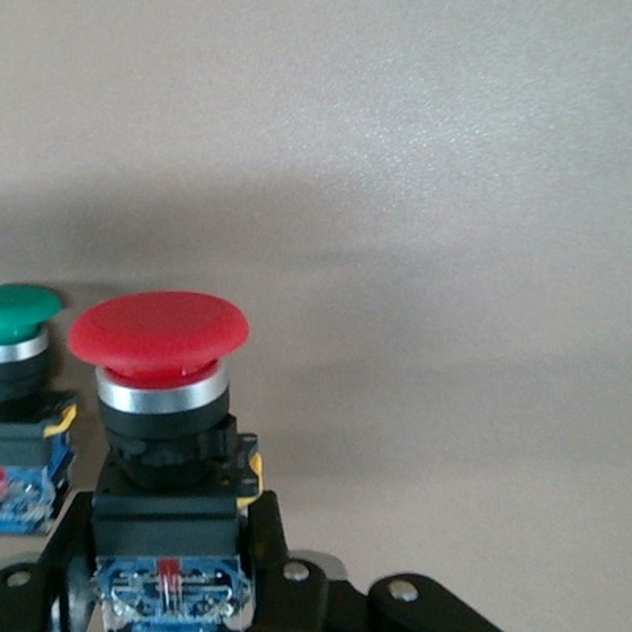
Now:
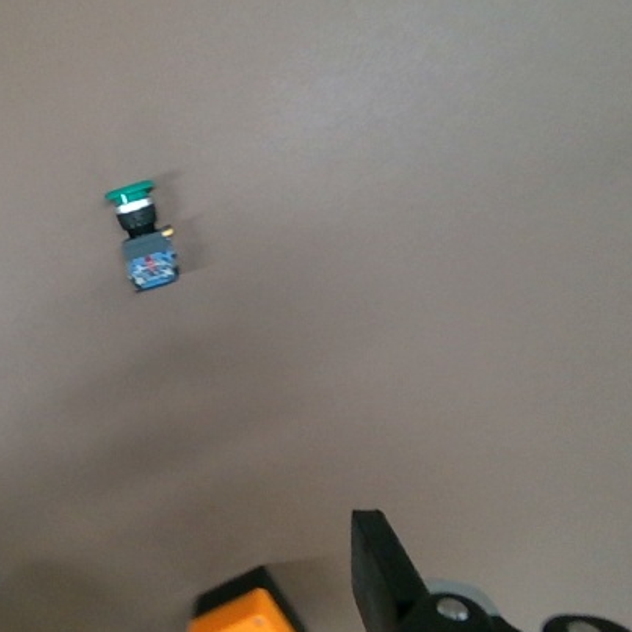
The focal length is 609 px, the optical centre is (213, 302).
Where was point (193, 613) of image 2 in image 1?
out of view
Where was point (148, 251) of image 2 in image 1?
[1, 459]
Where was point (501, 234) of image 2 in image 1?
out of view
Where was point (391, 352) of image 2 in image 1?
out of view
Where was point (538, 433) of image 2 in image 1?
out of view
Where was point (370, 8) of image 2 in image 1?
out of view
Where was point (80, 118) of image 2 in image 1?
out of view
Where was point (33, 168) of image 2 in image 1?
out of view
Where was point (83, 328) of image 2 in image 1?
out of view
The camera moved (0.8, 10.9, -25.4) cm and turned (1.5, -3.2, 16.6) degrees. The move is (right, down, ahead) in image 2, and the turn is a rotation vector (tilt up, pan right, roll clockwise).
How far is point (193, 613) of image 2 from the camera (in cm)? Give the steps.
Same point in image 1: out of view, so can't triangulate
Depth ≈ 53.8 cm
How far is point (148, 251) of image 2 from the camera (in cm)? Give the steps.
Same point in image 1: (1, 459)
Lens distortion: small
Without the rotation = (1, 459) rotated by (-1.5, 3.2, -16.6) degrees = (92, 522)
Shift in y = 522 − 251 = 271 px
Pixels from centre = 522 − 302 = 220 px
Depth = (focal length × move down − pixels from centre × move ahead) ÷ shift = (609 × 10.9 − 220 × (-25.4)) ÷ 271 = (6638.1 − (-5588)) ÷ 271 = 12226.1 ÷ 271 = 45.1 cm
